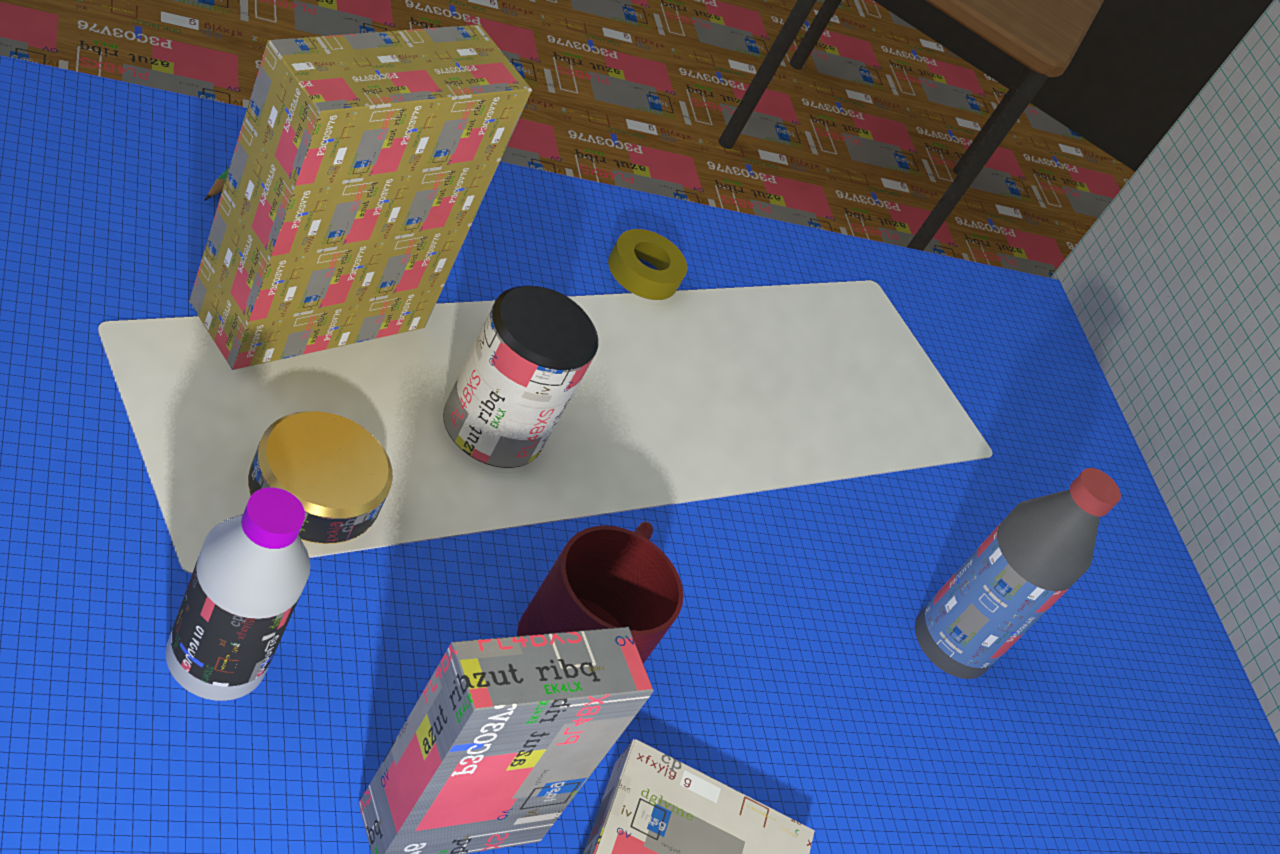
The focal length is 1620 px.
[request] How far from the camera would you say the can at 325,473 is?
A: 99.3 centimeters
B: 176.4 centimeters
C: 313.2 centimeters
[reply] A
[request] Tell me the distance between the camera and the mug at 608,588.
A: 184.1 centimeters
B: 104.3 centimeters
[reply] B
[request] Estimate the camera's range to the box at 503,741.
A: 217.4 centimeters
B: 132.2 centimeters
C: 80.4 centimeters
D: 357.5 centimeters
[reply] C
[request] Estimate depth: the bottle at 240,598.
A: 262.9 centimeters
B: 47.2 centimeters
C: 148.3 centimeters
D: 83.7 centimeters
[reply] D
